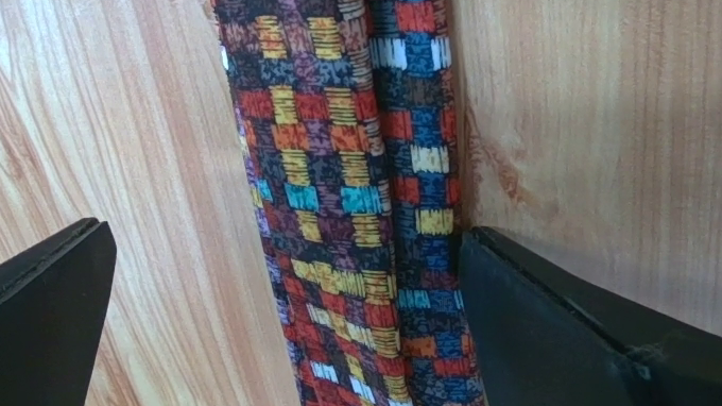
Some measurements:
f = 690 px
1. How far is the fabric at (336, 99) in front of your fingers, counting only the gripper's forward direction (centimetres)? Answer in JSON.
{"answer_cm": 1.4}
